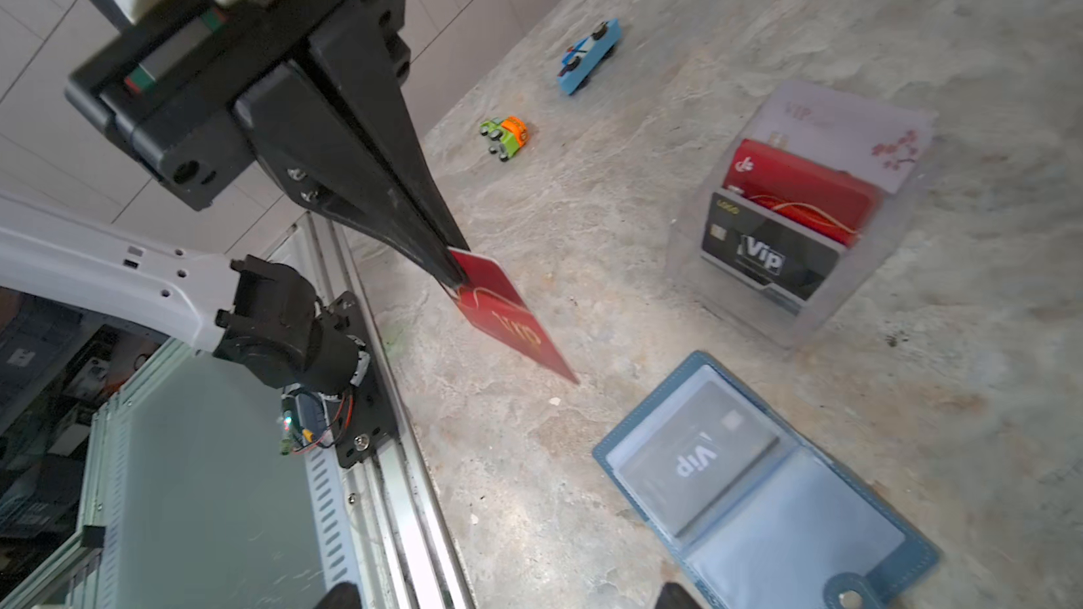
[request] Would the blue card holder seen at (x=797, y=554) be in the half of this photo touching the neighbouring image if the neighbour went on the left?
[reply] no
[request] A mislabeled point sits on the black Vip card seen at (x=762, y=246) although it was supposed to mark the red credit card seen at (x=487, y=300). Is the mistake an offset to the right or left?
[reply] right
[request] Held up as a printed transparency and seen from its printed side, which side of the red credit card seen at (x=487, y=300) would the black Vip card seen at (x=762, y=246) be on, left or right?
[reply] right
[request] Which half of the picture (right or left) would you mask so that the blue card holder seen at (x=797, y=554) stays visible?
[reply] left
